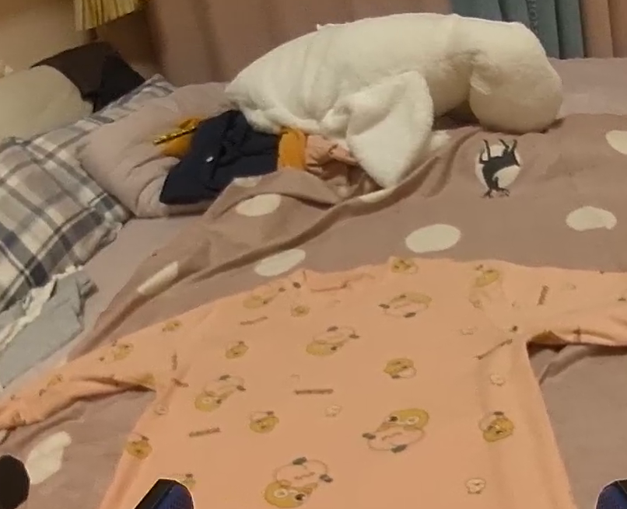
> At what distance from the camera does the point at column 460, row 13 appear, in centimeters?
Approx. 125.0 cm.
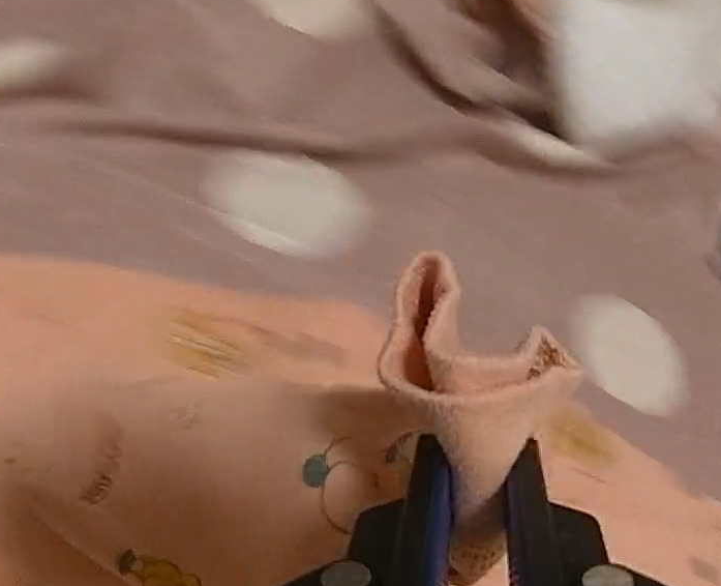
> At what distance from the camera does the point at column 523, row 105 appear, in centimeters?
Approx. 36.4 cm.
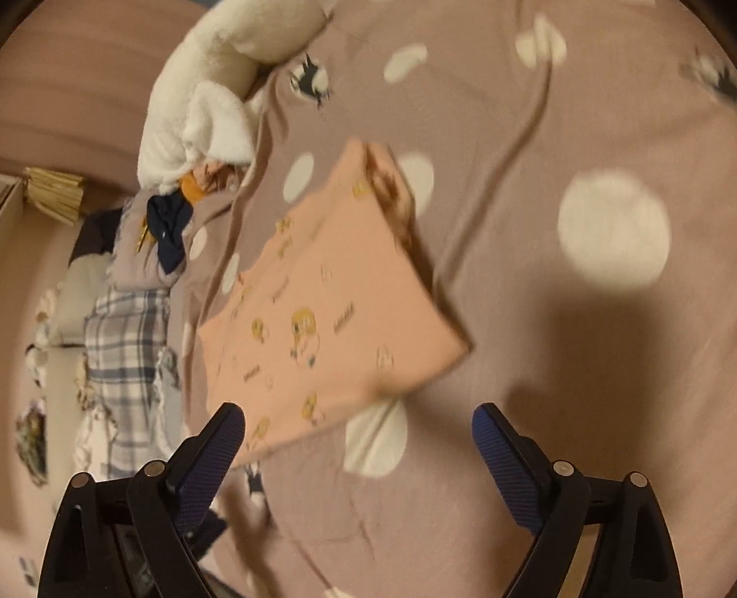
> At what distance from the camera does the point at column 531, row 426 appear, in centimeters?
Approx. 12.6 cm.
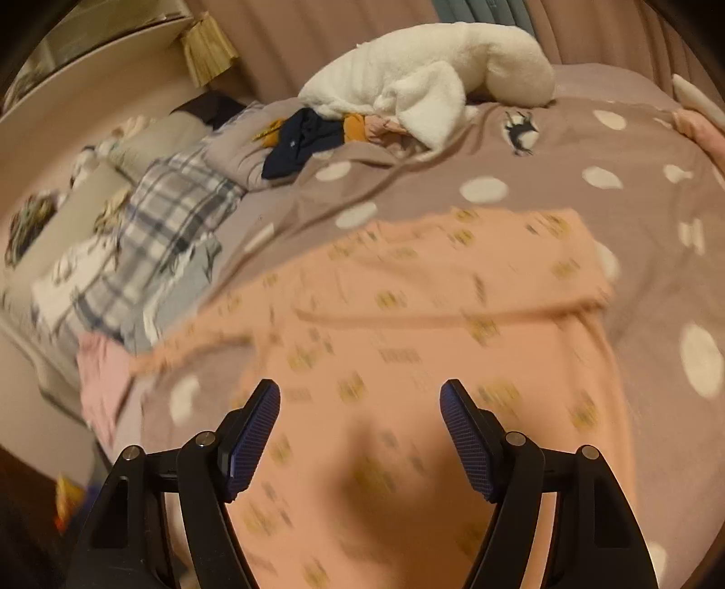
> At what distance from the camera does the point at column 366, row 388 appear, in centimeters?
Approx. 22.0 cm.
